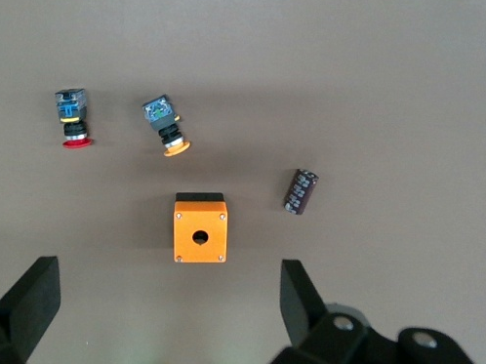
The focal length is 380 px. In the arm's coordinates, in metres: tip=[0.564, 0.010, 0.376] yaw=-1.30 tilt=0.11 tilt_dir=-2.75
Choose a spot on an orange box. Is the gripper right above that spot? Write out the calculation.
Orange box: at (201, 215)
Spot straight below the gripper: (184, 113)
Error right in the picture ≈ 0.021 m
Error up in the picture ≈ -0.129 m
Picture right, in the arm's axes = (cos(yaw), sin(yaw)) = (cos(-1.30), sin(-1.30)) = (0.267, -0.964)
Picture up, in the arm's axes = (-sin(yaw), cos(yaw)) = (0.964, 0.267)
Move = error right · picture right + error up · picture up = 0.021 · (0.267, -0.964) + (-0.129) · (0.964, 0.267) = (-0.119, -0.055) m
Goal = tip + move = (0.564, 0.010) + (-0.119, -0.055) = (0.445, -0.045) m
Distance to move = √((-0.119)² + (-0.055)²) = 0.131 m
Lined up (within 0.02 m)? 0.131 ≥ 0.02, so no
